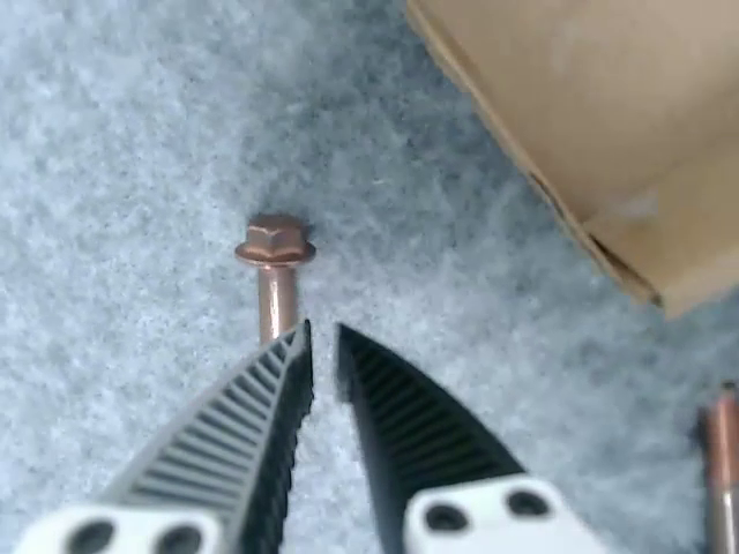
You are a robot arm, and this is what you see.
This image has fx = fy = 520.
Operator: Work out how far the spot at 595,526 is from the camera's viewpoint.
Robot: 6.4 inches.
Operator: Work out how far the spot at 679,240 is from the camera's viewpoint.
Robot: 4.3 inches.
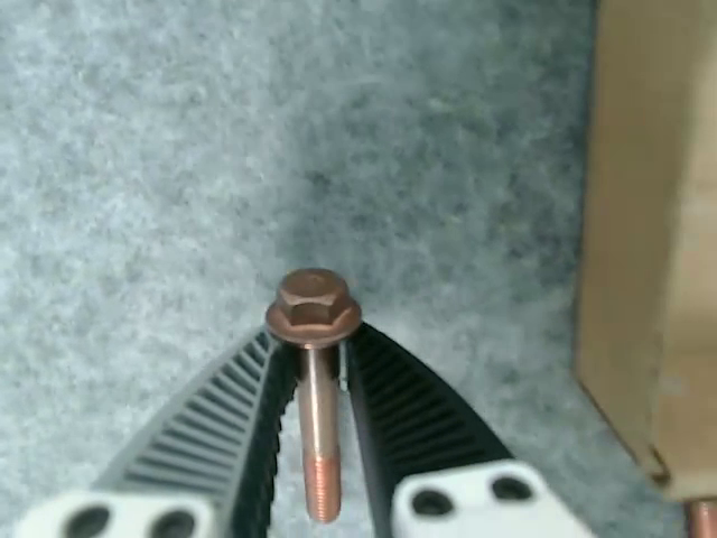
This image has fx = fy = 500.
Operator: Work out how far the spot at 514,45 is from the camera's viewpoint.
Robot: 4.4 inches.
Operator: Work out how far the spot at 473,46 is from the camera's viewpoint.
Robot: 4.5 inches.
